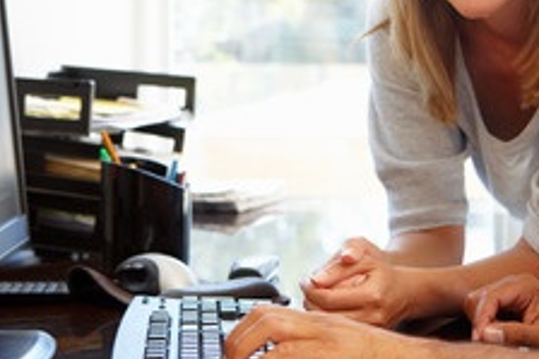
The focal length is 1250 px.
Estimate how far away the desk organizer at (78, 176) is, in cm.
176.1
